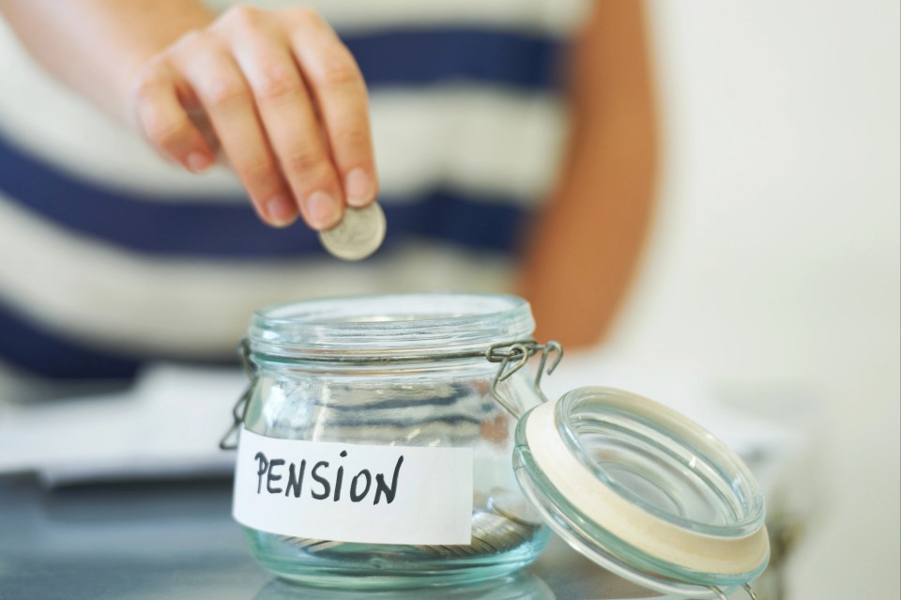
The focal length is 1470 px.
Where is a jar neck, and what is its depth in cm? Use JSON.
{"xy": [389, 328], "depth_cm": 48.4}
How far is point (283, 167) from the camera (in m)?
0.555
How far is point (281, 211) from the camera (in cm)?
57.8
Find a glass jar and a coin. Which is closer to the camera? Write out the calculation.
Glass jar: at (393, 409), depth ~ 48.7 cm
Coin: at (356, 233), depth ~ 58.9 cm
Compare the depths: 48.7 < 58.9
Answer: glass jar
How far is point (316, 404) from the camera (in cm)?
49.6
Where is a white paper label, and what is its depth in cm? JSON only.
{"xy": [354, 491], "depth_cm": 47.4}
